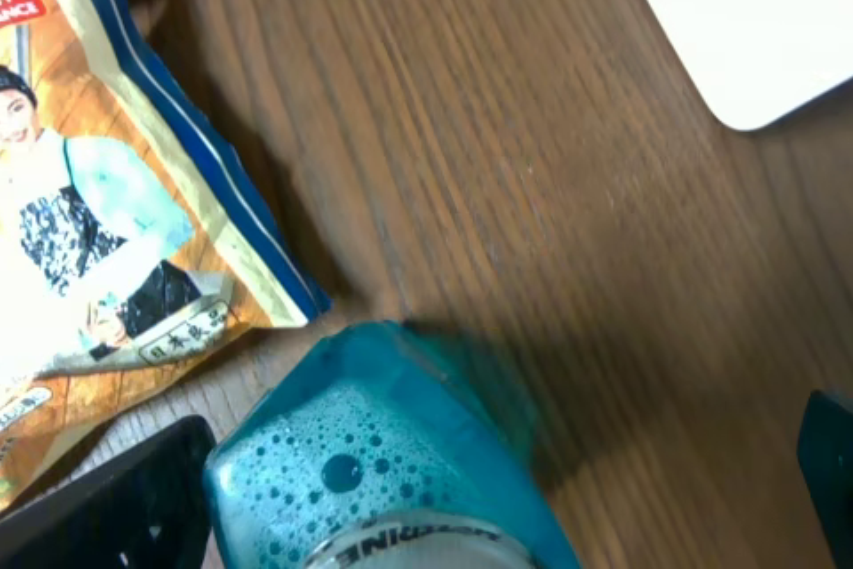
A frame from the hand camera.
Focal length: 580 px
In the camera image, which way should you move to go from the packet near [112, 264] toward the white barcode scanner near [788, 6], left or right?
right
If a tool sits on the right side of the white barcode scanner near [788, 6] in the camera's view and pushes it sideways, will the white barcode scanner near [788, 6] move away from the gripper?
no
